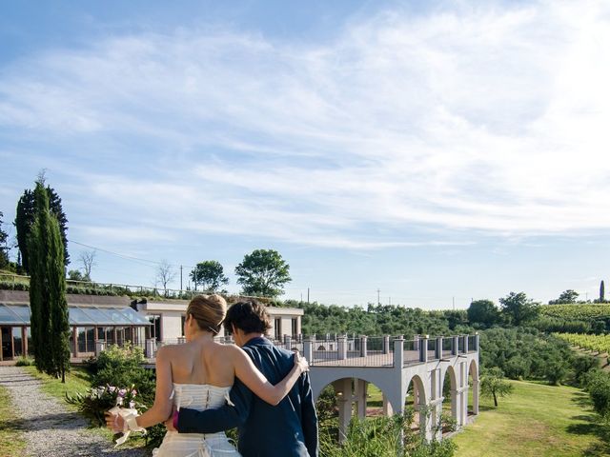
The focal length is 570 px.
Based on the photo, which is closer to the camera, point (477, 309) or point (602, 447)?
point (602, 447)

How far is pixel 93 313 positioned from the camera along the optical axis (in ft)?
90.4

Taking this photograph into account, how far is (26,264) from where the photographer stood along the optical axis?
42812 millimetres

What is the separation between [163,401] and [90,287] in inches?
1215

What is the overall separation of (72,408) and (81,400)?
5.41 m

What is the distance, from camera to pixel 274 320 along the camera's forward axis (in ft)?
131

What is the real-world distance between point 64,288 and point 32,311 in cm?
122

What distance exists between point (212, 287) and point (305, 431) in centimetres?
7642

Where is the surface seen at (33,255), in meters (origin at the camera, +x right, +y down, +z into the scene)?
(-8.76, 0.88, 18.56)

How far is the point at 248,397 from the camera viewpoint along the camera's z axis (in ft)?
10.0

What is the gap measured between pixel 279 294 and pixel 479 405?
45.7 m

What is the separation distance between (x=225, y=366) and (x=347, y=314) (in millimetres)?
51194

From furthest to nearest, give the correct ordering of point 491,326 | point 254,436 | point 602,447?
point 491,326
point 602,447
point 254,436

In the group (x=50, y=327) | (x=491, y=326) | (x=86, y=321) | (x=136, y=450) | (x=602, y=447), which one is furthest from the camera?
(x=491, y=326)

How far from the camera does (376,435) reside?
22.6 feet

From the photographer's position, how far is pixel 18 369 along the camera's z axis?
20828mm

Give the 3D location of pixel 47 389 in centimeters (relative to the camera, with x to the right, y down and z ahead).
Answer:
(-713, 447, 1588)

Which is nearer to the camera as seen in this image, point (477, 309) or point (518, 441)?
point (518, 441)

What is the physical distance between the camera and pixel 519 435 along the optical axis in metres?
22.9

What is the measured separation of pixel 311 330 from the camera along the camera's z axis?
142 ft

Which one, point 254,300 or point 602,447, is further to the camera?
point 602,447

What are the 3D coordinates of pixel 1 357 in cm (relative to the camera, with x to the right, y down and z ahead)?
(-1231, 524, 2330)

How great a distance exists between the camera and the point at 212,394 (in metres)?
3.04
